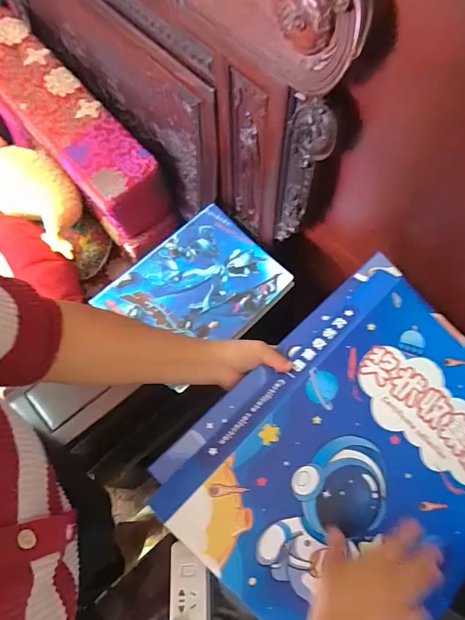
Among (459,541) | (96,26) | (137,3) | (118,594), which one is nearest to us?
(459,541)

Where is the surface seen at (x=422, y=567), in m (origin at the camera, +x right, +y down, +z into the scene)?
(0.207, 0.281, 0.364)

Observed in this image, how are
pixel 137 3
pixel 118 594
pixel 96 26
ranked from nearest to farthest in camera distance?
pixel 118 594
pixel 137 3
pixel 96 26

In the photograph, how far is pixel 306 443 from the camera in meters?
0.458

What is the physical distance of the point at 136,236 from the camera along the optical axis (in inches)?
35.58

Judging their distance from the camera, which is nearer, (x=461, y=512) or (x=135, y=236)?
(x=461, y=512)

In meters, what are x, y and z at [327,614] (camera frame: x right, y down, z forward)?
(0.086, 0.278, 0.303)

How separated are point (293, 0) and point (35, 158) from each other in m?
0.699

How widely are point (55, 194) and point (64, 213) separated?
54 mm

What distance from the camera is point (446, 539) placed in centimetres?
42.3

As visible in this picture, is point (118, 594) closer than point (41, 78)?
Yes

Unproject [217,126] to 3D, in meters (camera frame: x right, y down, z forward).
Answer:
(-0.019, -0.289, 0.694)

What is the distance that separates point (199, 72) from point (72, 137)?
0.347m

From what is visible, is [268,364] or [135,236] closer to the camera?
[268,364]

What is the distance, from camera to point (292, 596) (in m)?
0.391

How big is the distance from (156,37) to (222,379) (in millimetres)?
551

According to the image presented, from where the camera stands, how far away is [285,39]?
0.477 m

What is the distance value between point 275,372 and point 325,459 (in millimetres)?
127

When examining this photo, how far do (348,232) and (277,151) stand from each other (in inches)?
7.37

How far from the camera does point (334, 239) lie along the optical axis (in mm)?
730

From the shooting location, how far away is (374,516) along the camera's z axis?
430 millimetres

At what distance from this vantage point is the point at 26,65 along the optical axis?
0.947 meters

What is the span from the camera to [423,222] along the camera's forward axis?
0.548 metres
